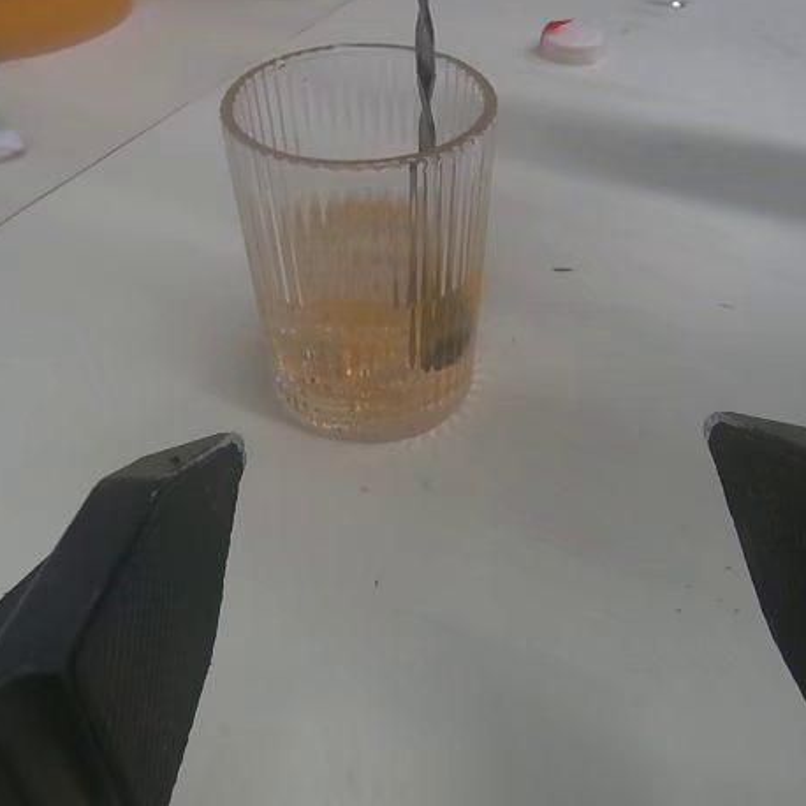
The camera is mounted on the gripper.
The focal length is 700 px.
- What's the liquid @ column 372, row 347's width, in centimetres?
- My estimate is 6.2 centimetres.
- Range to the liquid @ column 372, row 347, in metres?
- The camera is 0.194 metres from the liquid @ column 372, row 347.
